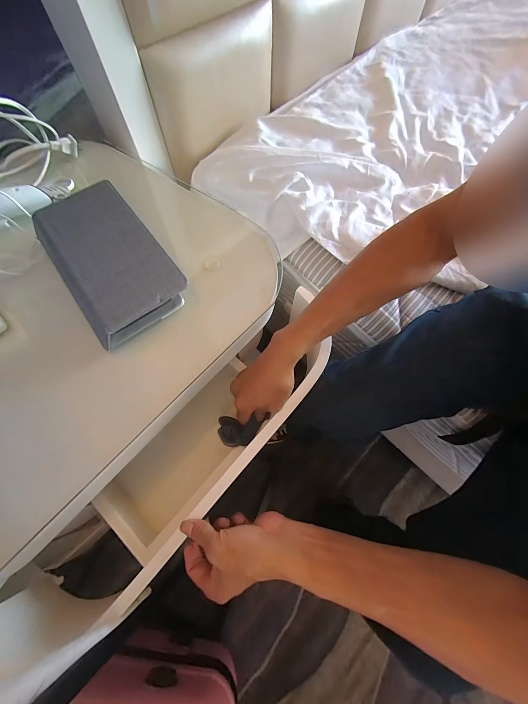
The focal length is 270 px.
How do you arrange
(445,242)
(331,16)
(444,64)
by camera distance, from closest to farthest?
(445,242)
(331,16)
(444,64)

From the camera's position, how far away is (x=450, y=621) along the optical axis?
229 millimetres

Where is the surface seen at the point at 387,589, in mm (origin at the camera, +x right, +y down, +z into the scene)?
(114, 219, 247)

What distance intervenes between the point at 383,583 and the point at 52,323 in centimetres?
52.7

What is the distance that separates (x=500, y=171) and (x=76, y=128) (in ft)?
2.312

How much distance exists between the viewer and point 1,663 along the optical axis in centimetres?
27.5

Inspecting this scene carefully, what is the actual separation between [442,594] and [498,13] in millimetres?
1315

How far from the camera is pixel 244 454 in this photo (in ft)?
1.186

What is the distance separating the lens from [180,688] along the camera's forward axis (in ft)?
1.593

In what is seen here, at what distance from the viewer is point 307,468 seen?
2.653 feet

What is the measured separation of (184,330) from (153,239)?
0.128 m

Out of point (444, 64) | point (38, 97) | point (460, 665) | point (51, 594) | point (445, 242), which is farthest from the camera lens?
point (444, 64)

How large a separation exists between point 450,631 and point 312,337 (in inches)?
11.64

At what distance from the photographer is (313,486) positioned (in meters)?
0.789

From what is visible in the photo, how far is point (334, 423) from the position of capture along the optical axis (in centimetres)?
36.9

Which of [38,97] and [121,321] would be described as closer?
[121,321]

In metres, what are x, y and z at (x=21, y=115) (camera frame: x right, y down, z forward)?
(-0.355, -0.346, 0.391)

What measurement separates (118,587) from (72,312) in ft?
2.481

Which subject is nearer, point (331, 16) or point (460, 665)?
point (460, 665)

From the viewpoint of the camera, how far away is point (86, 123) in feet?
1.726

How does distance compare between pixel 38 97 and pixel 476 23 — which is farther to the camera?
pixel 476 23

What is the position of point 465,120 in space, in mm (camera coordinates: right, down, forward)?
(460, -530, 611)

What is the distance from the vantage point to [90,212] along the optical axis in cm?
37.8
